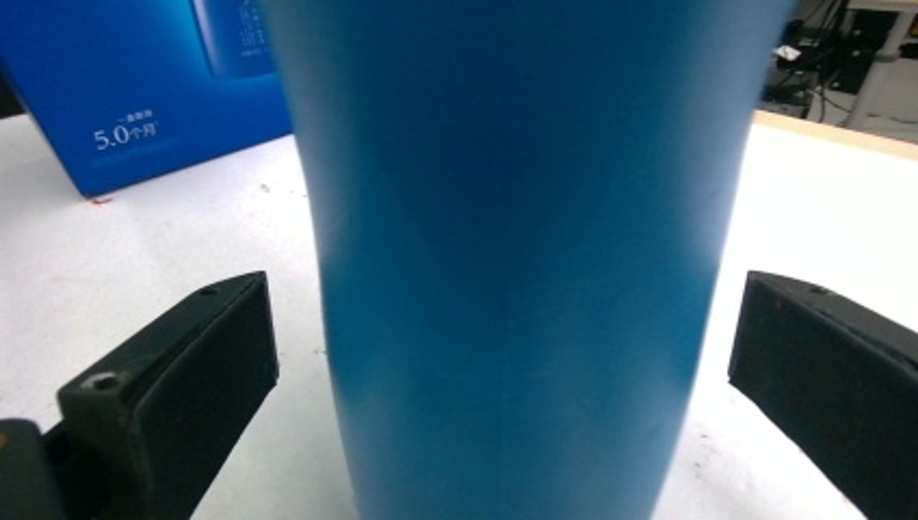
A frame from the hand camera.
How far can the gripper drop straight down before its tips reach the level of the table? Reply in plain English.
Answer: The tips are 0.057 meters up.
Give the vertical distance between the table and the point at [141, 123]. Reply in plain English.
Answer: Its height is 0.035 meters.
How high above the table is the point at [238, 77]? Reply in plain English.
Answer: It's 0.047 meters up.
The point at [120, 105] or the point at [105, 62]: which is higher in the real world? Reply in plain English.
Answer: It's the point at [105, 62].
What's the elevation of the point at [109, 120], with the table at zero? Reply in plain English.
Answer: It's 0.041 meters up.
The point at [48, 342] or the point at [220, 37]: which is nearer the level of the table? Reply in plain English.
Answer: The point at [48, 342] is lower.
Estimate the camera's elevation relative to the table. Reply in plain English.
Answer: It's 0.131 meters up.
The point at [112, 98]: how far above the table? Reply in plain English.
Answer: It's 0.051 meters up.
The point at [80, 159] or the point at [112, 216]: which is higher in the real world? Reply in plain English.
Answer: It's the point at [80, 159].
